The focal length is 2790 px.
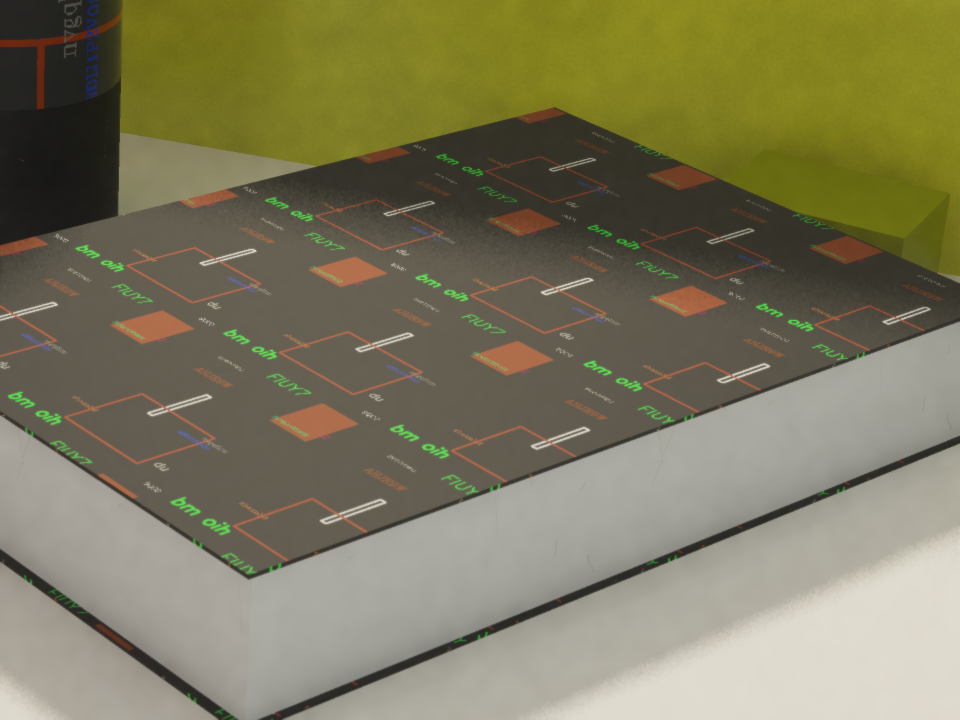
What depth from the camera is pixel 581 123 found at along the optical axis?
0.719 meters

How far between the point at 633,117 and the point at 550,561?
8.40 inches

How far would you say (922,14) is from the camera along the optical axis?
0.708 m

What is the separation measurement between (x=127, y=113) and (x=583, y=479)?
0.272m

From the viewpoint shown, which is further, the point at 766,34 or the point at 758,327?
the point at 766,34

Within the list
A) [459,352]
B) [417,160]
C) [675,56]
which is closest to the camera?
[459,352]

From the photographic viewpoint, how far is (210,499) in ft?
1.706

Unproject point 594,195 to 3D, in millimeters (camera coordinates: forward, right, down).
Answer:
(674, 28, -40)

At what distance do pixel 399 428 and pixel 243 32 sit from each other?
237 millimetres

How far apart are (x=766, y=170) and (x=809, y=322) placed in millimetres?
106

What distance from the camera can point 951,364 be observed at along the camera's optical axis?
63.1 centimetres

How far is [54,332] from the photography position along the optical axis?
58.1 cm

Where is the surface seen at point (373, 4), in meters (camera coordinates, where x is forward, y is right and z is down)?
(0.747, -0.029, -0.095)

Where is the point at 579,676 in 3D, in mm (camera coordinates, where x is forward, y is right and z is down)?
(538, 19, 61)

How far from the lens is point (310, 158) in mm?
771

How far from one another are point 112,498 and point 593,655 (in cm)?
9.9

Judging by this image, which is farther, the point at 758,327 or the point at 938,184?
the point at 938,184

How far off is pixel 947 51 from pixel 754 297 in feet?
0.399

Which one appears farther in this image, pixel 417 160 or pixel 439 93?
pixel 439 93

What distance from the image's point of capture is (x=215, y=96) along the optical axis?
771 mm

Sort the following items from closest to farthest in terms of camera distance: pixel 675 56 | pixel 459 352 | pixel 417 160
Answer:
pixel 459 352 → pixel 417 160 → pixel 675 56

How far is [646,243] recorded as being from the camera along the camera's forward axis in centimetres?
64.9

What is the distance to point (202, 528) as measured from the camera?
510 millimetres
